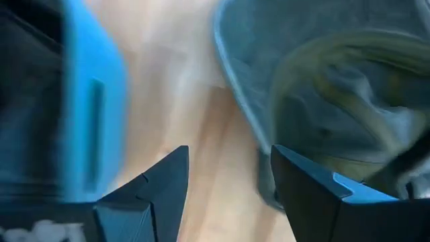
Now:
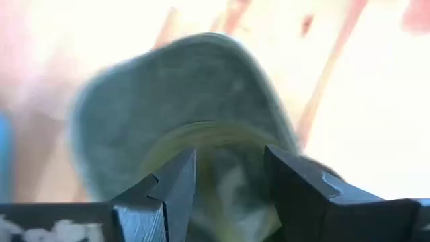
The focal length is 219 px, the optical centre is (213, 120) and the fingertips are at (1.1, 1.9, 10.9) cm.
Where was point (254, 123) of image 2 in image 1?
[385, 22]
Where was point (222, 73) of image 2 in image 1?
out of view
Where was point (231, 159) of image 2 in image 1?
[356, 73]
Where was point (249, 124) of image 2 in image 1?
[376, 27]
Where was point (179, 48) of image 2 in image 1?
out of view
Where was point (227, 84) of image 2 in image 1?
out of view
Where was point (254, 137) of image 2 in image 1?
[382, 41]
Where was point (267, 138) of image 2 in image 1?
[400, 36]
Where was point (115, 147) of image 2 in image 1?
[249, 65]
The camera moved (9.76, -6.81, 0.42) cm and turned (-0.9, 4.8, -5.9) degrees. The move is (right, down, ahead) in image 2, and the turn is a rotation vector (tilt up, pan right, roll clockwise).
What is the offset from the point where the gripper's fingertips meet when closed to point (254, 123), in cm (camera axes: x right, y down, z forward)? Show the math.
Match in image 1: (385, 22)
Lens distortion: small
Corrected for the turn = (385, 22) rotated by (0.9, -4.8, 5.9) degrees = (367, 40)
Parallax in x = 367 - 254 = 113 px
Pixels from centre = 367 - 213 = 154 px
Depth = (focal length * move right - pixels from centre * move ahead) / parallax = (219 * 9.76 - 154 * 0.42) / 113 = (2137.44 - 64.68) / 113 = 2072.76 / 113 = 18.3 cm
Right of the camera = (x - centre x) * depth / focal length = (254 - 213) * 18.3 / 219 = 3.4 cm
Down from the camera = (y - centre y) * depth / focal length = (123 - 120) * 18.3 / 219 = 0.3 cm
From the fingertips = (right, down, depth) - fingertips = (3.4, 0.3, 18.3) - (1.1, 1.9, 10.9) = (2.3, -1.6, 7.4) cm
Would closing now pinch that exact spot? no
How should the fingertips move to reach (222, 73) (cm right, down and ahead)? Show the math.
Match in image 1: out of view, so can't triangulate
Depth: about 18.0 cm
Right of the camera = (x - centre x) * depth / focal length = (222 - 213) * 18.0 / 219 = 0.7 cm
Down from the camera = (y - centre y) * depth / focal length = (73 - 120) * 18.0 / 219 = -3.9 cm
From the fingertips = (right, down, depth) - fingertips = (0.7, -3.9, 18.0) - (1.1, 1.9, 10.9) = (-0.4, -5.8, 7.1) cm
Would closing now pinch that exact spot? no
